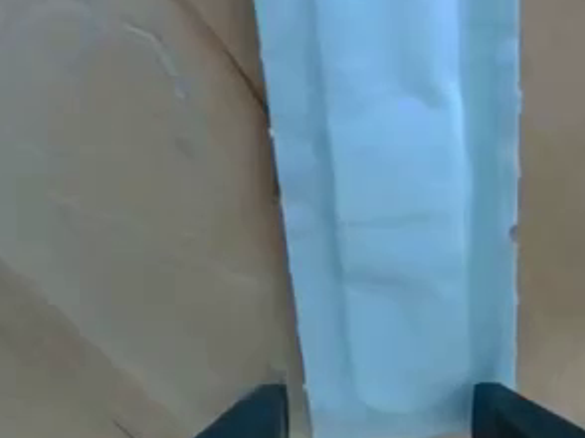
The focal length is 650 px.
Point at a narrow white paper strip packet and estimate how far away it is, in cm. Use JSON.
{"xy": [390, 192], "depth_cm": 9.0}
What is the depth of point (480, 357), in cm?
10.1
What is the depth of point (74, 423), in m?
0.102
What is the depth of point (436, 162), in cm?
8.8
